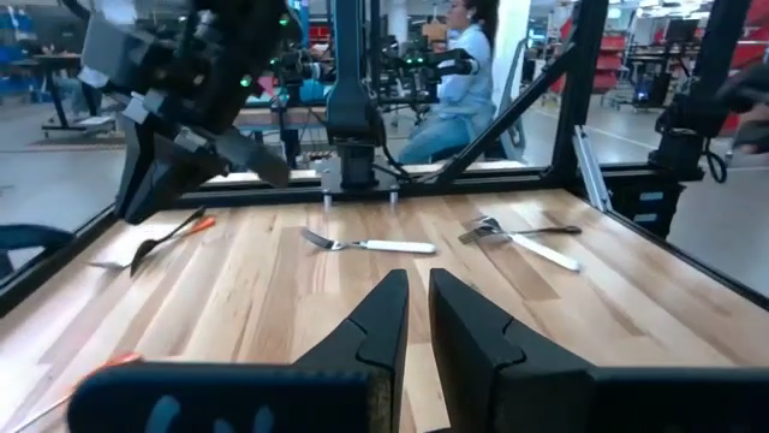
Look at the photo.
If the orange-handled utensil seen at column 46, row 410 were packed so it is in the same image column as the straight white handle seen at column 382, row 245, would that mean pushing it right?
yes
If you numbered the straight white handle seen at column 382, row 245 and the orange-handled utensil seen at column 46, row 410 from right to left, which would get number 1: the orange-handled utensil seen at column 46, row 410 or the straight white handle seen at column 382, row 245?
the straight white handle
